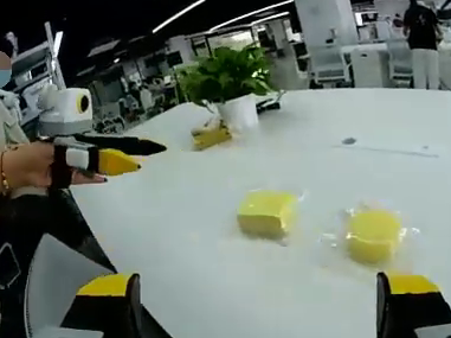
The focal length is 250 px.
Does the yellow silicone block at (268, 211) surpass 6 cm in width? True or false?
Answer:
True.
Which one is more in the foreground, the potted plant at (225, 81) or the yellow silicone block at (268, 211)?
Answer:
The yellow silicone block.
Estimate the real-world distance between the yellow silicone block at (268, 211) and the potted plant at (225, 81).
Answer:
About 52.0 cm.
